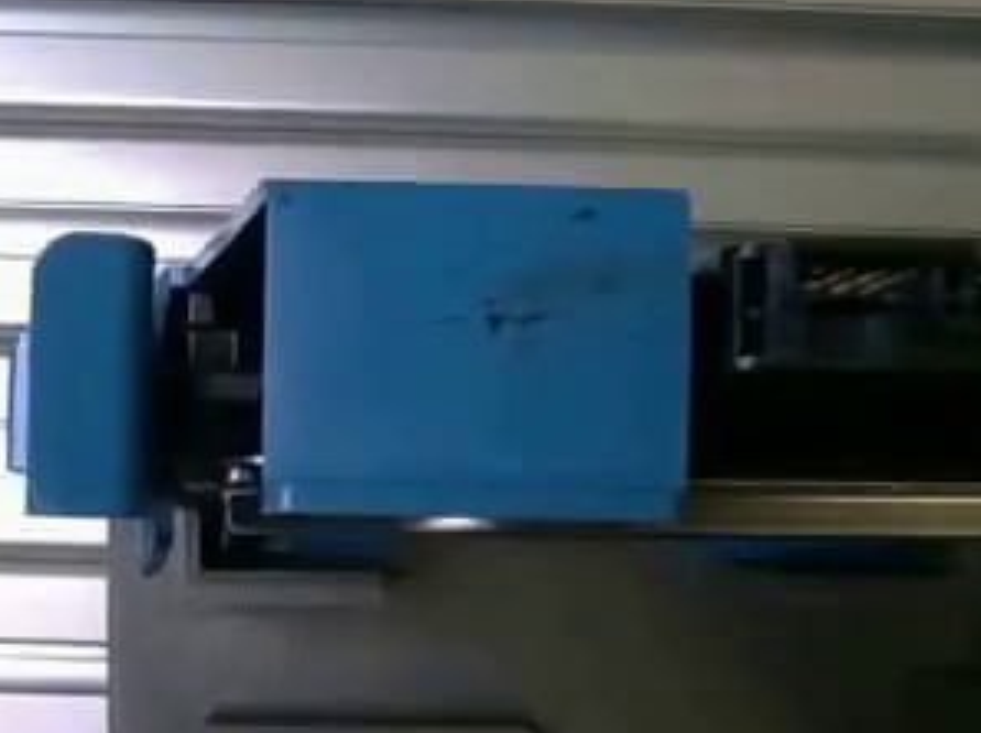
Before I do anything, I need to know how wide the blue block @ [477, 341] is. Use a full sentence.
The span of the blue block @ [477, 341] from edge to edge is 2.5 cm.
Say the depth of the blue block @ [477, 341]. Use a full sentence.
Seen from the camera, the blue block @ [477, 341] lies at a depth of 7.7 cm.
